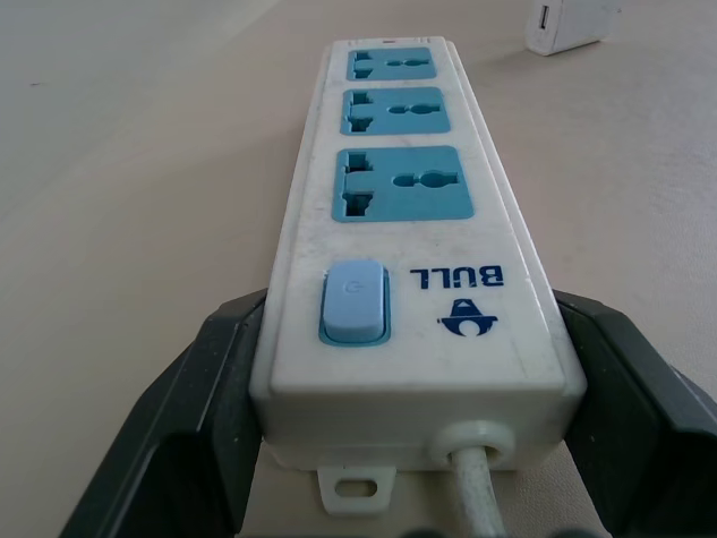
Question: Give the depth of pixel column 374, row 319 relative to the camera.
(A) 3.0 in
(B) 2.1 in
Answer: A

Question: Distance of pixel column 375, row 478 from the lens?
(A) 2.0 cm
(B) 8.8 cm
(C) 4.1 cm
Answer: B

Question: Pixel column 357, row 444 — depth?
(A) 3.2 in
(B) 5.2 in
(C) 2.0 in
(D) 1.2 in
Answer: A

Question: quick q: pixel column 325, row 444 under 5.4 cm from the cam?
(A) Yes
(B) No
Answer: B

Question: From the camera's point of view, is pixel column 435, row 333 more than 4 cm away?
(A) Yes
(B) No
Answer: A

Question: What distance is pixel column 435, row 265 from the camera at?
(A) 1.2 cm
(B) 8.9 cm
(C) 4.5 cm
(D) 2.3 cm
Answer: B

